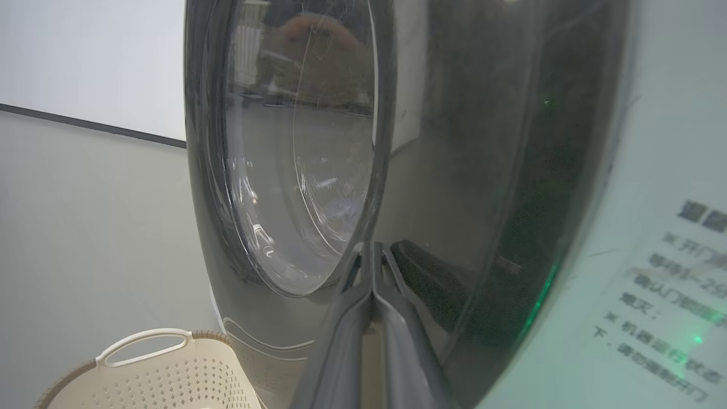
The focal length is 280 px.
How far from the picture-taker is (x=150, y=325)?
0.51 metres

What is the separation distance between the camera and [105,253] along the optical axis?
0.64m

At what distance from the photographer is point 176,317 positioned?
1.756 ft

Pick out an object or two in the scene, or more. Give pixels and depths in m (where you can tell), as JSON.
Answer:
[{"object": "door", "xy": [204, 199]}, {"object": "basket", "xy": [148, 375], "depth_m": 0.355}, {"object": "bulging glass window", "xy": [295, 171]}]

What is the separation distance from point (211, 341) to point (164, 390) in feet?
0.35

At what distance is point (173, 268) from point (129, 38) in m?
1.12

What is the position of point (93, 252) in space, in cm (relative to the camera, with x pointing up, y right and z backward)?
(-11.6, -63.7, -63.0)

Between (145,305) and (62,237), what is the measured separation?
0.34 m

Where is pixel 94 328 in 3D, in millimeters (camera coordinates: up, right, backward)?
(-224, -482, -473)

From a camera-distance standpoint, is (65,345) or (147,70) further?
(147,70)

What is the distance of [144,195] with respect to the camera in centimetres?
87.0

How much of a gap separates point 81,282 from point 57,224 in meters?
0.27

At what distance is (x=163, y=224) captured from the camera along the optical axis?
78.5 cm

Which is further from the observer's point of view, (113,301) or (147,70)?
(147,70)

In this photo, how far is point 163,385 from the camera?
365 mm

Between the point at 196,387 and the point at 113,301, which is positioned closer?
the point at 196,387

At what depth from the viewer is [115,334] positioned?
47.2 centimetres

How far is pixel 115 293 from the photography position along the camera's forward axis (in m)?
0.55
